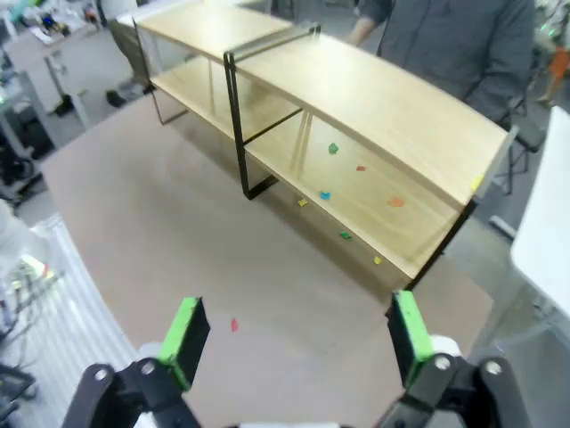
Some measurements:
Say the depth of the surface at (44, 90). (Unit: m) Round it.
2.5 metres.
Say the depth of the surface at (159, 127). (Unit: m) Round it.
0.9 metres.
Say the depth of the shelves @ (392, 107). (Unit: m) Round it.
0.4 metres.
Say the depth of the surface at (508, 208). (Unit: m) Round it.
1.8 metres.
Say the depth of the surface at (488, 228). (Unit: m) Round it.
1.7 metres.
